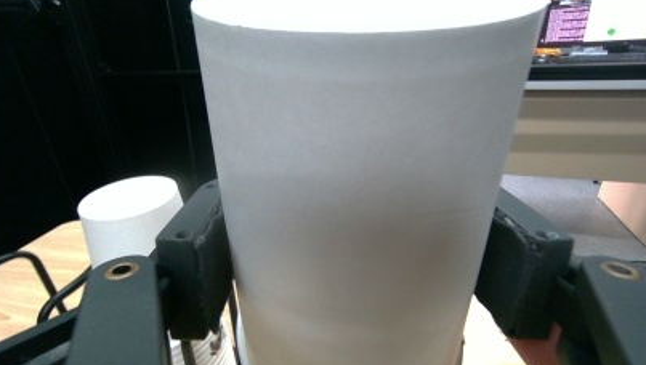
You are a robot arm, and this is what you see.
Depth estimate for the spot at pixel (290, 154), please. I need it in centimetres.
4.9 centimetres.

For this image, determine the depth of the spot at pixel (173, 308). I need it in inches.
2.7 inches.

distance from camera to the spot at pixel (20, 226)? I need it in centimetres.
109.1 centimetres.

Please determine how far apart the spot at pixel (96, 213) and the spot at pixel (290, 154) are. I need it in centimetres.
18.1 centimetres.

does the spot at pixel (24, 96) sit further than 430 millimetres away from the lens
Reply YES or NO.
YES.

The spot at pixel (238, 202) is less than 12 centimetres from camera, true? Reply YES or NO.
YES.

